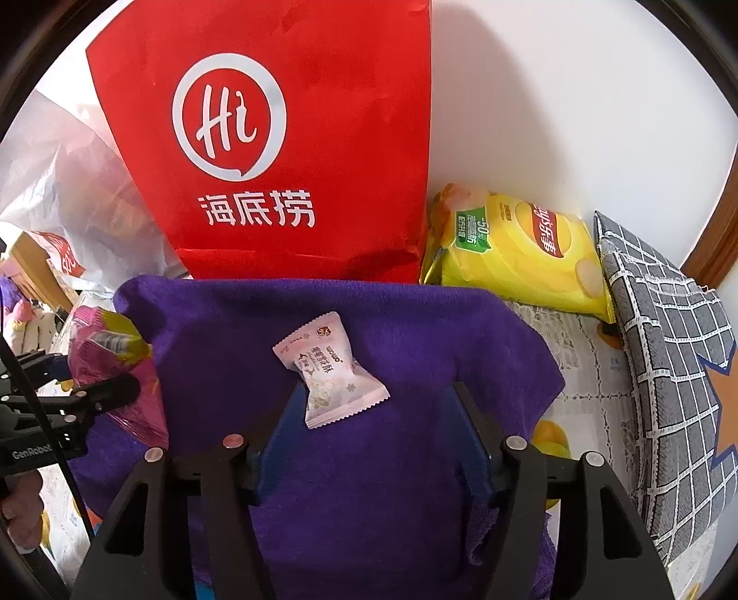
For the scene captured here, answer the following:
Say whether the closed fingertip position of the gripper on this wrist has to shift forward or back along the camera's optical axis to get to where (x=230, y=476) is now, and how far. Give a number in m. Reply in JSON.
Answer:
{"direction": "back", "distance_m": 0.070}

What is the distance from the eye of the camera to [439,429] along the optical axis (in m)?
0.157

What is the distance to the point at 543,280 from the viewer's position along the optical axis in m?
0.192

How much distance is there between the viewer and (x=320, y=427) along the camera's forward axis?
6.49 inches

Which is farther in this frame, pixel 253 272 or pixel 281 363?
pixel 253 272

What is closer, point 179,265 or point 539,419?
point 539,419

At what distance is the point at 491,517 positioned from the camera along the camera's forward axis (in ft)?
0.335

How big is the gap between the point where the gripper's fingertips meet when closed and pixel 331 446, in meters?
0.059

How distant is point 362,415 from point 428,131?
0.162m

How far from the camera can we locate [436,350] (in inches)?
7.30

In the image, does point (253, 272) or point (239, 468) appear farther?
point (253, 272)

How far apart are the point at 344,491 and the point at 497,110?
30.6 cm

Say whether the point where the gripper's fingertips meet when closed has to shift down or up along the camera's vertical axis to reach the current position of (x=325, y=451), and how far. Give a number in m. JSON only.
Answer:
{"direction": "down", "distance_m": 0.047}

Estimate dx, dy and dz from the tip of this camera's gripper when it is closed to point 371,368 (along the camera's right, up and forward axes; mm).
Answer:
(-4, 1, 56)

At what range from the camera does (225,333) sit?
0.677 feet

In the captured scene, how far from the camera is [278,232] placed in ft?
0.583

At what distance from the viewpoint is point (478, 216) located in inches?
8.18

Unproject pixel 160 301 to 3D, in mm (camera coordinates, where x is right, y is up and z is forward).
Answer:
(-205, 12, 213)

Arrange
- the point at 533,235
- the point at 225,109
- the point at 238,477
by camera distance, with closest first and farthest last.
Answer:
the point at 238,477 → the point at 225,109 → the point at 533,235

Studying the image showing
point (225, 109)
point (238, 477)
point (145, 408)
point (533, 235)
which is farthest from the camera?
point (533, 235)

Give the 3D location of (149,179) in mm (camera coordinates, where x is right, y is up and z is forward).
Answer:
(-172, 102, 145)

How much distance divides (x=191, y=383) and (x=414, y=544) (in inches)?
7.58

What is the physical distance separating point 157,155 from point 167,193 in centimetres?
3.5

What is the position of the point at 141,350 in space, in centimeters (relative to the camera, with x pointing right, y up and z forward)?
(-15.8, -2.4, 14.2)

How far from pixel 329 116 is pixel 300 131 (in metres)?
0.017

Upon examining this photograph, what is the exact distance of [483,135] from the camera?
20.3 centimetres

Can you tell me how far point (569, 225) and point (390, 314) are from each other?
19.2cm
